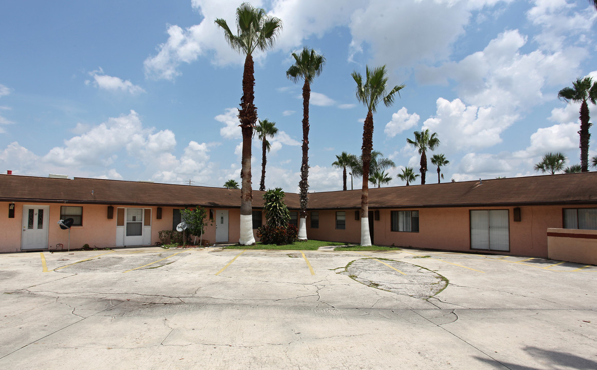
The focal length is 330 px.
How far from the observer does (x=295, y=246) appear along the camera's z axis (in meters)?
18.2

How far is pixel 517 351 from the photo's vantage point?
15.5ft

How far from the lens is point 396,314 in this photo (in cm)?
642

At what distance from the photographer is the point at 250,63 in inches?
746

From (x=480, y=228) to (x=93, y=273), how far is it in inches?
682

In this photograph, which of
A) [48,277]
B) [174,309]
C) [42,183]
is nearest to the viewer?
[174,309]

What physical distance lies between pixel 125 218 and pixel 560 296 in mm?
18556

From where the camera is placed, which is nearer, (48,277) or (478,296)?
(478,296)

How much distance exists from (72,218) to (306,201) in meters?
12.9

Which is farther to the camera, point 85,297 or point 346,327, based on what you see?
point 85,297

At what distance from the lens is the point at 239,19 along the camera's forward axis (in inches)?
725

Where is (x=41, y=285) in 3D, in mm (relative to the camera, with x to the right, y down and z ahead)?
(-6643, 2611, 8422)

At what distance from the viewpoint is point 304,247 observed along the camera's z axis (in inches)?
694

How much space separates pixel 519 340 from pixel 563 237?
36.2 feet

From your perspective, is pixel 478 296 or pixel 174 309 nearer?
pixel 174 309

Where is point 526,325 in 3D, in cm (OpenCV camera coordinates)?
(408, 251, 582)

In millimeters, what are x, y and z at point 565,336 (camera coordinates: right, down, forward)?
(4345, 2461, 5297)

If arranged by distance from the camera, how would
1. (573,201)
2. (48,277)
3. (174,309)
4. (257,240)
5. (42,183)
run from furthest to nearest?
(257,240), (42,183), (573,201), (48,277), (174,309)

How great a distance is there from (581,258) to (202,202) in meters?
18.3

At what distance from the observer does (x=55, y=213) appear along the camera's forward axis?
52.0 ft

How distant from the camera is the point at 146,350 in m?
4.63

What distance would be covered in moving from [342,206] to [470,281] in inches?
510

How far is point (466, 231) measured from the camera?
1739cm
